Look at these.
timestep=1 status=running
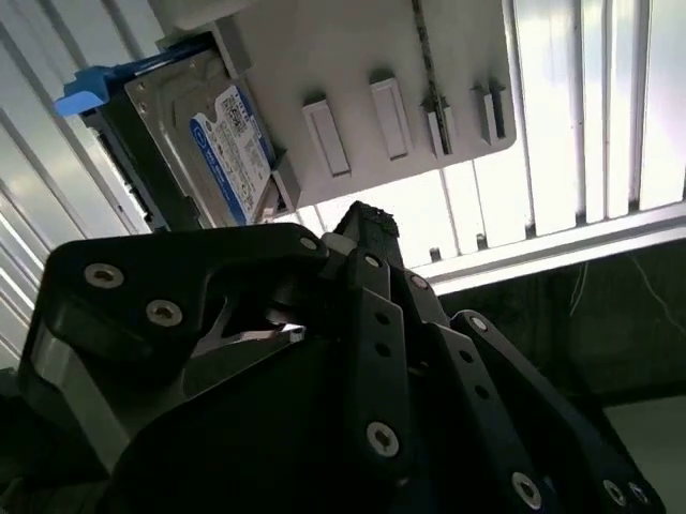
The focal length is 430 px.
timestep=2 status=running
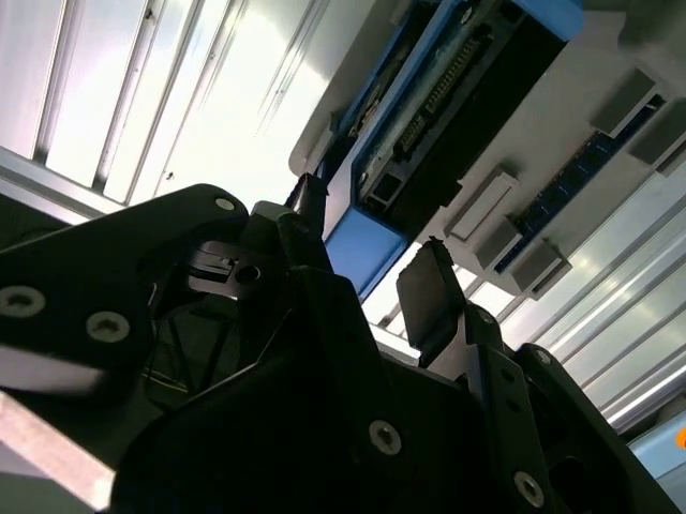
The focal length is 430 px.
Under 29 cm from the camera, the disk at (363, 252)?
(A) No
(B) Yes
(B) Yes
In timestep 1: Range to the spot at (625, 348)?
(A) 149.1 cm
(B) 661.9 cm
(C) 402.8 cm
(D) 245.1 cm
(A) 149.1 cm
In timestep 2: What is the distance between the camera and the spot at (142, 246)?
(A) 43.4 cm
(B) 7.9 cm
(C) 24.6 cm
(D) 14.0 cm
(B) 7.9 cm
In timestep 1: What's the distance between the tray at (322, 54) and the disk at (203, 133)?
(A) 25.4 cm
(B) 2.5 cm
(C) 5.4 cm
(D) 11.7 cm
(D) 11.7 cm
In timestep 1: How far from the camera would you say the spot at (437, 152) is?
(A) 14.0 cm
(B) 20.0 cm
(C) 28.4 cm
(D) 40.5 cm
(C) 28.4 cm
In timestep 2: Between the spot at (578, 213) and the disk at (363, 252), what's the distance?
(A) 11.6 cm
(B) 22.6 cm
(B) 22.6 cm
